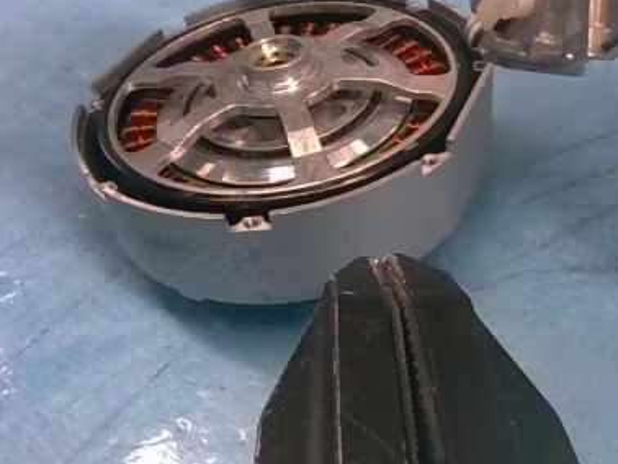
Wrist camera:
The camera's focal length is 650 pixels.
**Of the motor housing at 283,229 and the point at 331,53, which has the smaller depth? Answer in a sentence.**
Of the motor housing at 283,229 and the point at 331,53, nearest the camera position is the motor housing at 283,229.

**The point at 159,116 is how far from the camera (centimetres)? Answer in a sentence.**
The distance between the lens and the point at 159,116 is 15.7 centimetres.

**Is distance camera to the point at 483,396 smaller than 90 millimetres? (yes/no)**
yes

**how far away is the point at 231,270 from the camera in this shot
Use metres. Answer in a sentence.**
The depth of the point at 231,270 is 0.129 metres.

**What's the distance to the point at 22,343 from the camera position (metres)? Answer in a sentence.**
Relative to the camera, the point at 22,343 sits at a depth of 0.155 metres.

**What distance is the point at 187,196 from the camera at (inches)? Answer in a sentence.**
The point at 187,196 has a depth from the camera of 5.2 inches.

